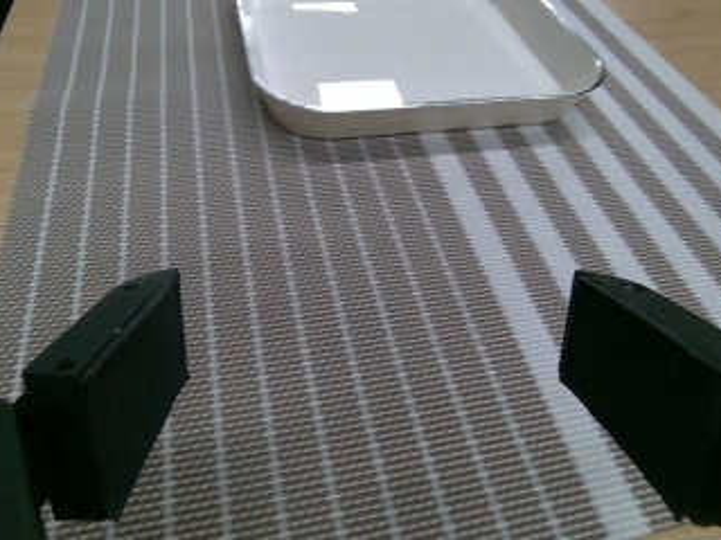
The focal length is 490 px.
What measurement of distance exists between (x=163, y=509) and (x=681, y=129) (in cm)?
25.2

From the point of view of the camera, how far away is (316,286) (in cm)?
15.3

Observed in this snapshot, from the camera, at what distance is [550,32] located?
0.805 feet

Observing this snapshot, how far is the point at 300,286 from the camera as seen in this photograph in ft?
0.499

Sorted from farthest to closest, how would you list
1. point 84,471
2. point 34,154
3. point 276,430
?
point 34,154 > point 276,430 > point 84,471

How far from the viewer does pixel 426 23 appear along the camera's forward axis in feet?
0.850

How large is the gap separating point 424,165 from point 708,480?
0.145 meters

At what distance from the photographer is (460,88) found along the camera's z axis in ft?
0.742

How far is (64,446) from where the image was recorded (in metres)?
0.061

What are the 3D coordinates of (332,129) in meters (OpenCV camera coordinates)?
(-0.011, -0.055, 0.190)

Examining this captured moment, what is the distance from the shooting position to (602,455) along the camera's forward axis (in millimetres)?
132

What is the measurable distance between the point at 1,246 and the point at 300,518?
12.5 cm

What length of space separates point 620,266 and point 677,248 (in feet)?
0.085

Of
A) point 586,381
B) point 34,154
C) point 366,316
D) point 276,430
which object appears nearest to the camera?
point 586,381

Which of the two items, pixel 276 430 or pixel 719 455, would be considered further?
pixel 276 430

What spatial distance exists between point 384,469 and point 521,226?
0.329ft

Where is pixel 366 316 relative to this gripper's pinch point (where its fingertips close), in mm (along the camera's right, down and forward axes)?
(-1, 6, 35)

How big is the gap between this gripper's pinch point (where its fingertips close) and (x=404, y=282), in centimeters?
4.6

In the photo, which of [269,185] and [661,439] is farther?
[269,185]

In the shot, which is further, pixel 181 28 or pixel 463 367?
pixel 181 28

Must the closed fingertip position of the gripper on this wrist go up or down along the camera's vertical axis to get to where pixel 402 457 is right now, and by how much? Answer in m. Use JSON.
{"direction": "down", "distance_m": 0.040}

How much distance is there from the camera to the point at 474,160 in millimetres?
197

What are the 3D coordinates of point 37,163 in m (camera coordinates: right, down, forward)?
(-0.118, -0.039, 0.171)

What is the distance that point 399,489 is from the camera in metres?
0.121

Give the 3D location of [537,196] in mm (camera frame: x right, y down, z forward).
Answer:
(67, -28, 189)

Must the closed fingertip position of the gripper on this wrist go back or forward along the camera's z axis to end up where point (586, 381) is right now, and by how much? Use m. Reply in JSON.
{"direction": "back", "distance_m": 0.025}

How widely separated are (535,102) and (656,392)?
15.7 cm
